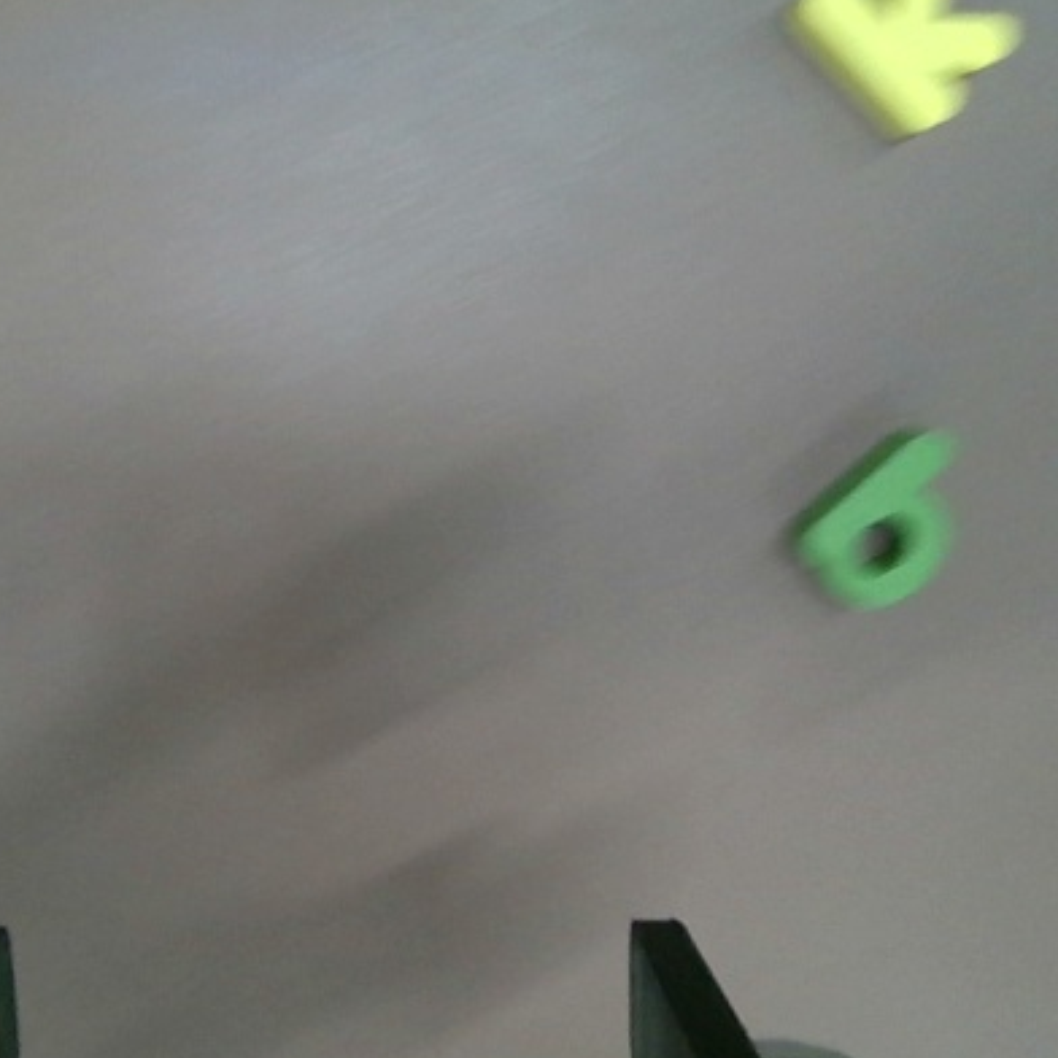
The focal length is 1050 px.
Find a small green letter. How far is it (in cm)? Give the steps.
Pixel: (878, 538)
Endpoints: (851, 473), (939, 568)
Size in the image = √((939 − 851)² + (568 − 473)²) = 129 px
Real size ≈ 2.6 cm
Depth = focal length × real size ÷ size in the image = 1050 × 2.6 ÷ 129 = 21.2 cm
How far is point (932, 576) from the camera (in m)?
0.21
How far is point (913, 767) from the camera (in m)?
0.22
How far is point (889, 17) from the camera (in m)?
0.18
